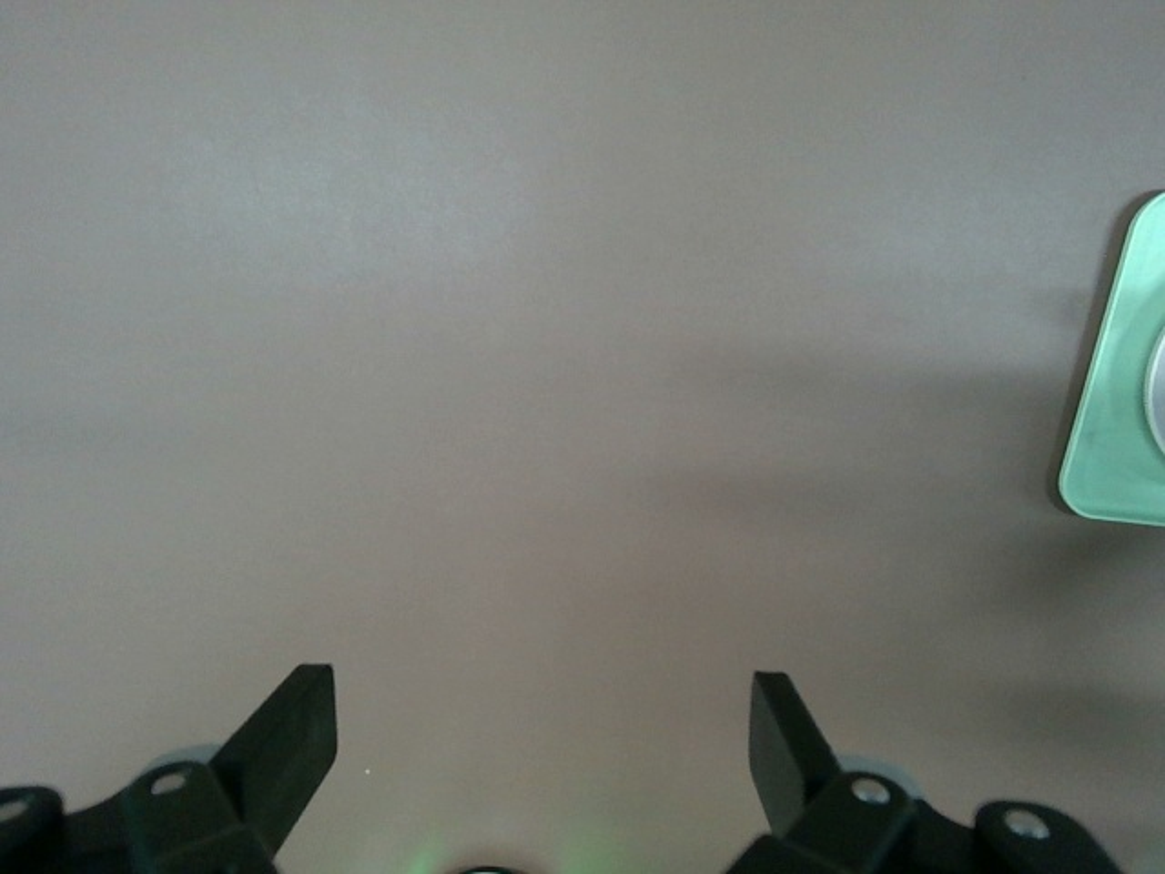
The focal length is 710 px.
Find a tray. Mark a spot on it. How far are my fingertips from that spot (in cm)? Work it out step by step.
Where the fingertips would meet: pixel (543, 711), depth: about 16.4 cm
Tray: pixel (1114, 436), depth: about 57.7 cm
Forward = object depth - fingertip depth = 57.7 - 16.4 = 41.3 cm
Right of the fingertips: about 44.5 cm
Down from the fingertips: about -7.0 cm
Distance = sqrt(forward^2 + right^2 + down^2) = sqrt(41.3^2 + 44.5^2 + (-7.0)^2) = 61.1 cm
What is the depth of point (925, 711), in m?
0.64
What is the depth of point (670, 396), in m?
0.58
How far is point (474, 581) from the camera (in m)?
0.62
